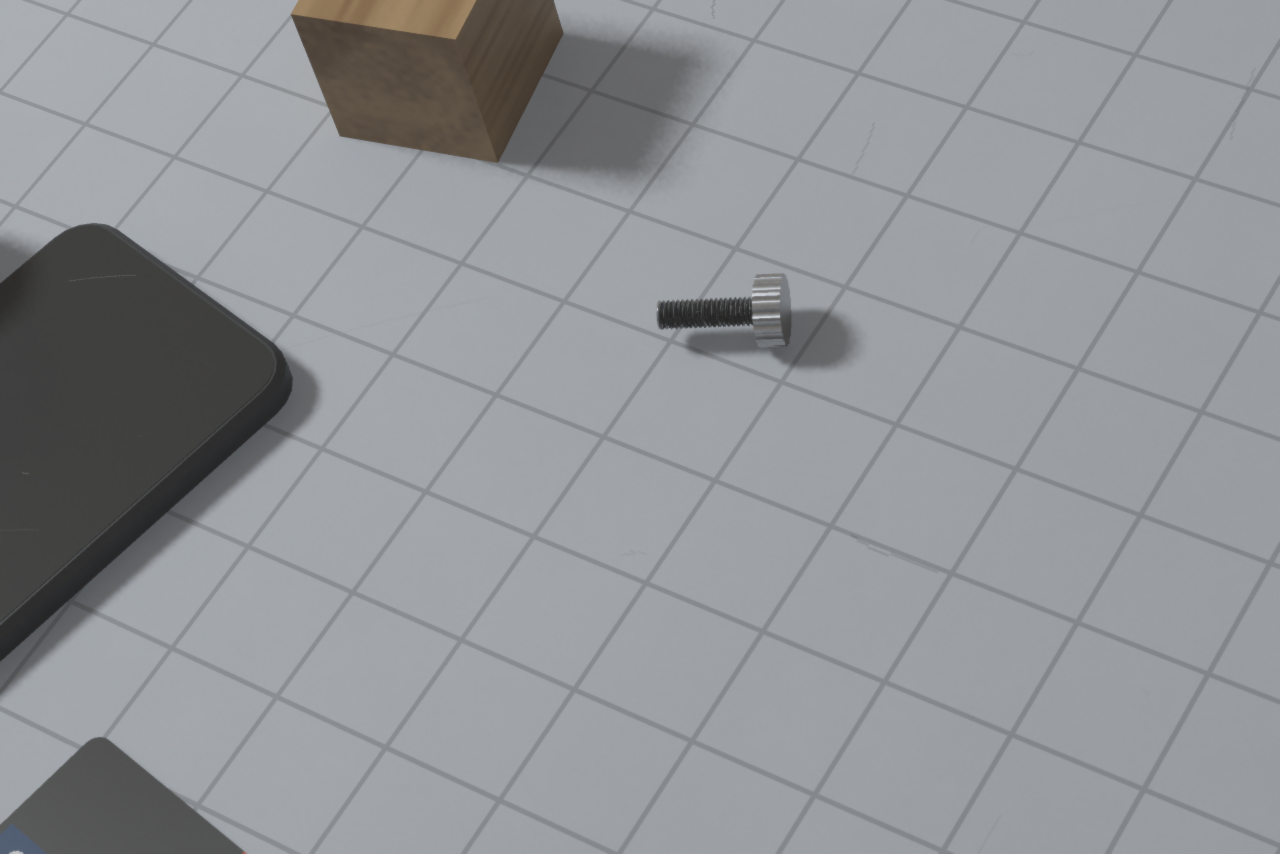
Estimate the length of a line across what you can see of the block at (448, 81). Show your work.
Actual span ≈ 4.7 cm
Endpoints: (318, 81), (538, 81)
Apparent span = 538 − 318 = 220 px
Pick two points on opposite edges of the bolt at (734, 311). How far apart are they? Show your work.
Actual span ≈ 2.7 cm
Endpoints: (656, 314), (790, 309)
Apparent span = √((790 − 656)² + (314 − 309)²) = 134 px
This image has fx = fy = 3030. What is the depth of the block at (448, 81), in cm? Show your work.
Distance from the camera = focal length × actual span ÷ apparent span = 3030 × 4.7 ÷ 220 = 64.7 cm
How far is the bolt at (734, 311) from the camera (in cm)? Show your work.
Distance from the camera = focal length × actual span ÷ apparent span = 3030 × 2.7 ÷ 134 = 61.1 cm
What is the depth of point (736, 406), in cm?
59.1
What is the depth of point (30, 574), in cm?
58.9
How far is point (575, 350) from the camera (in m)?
0.607
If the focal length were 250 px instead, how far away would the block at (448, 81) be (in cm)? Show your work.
Distance from the camera = focal length × actual span ÷ apparent span = 250 × 4.7 ÷ 220 = 5.3 cm
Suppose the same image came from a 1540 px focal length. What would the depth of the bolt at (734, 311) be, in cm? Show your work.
Distance from the camera = focal length × actual span ÷ apparent span = 1540 × 2.7 ÷ 134 = 31.0 cm
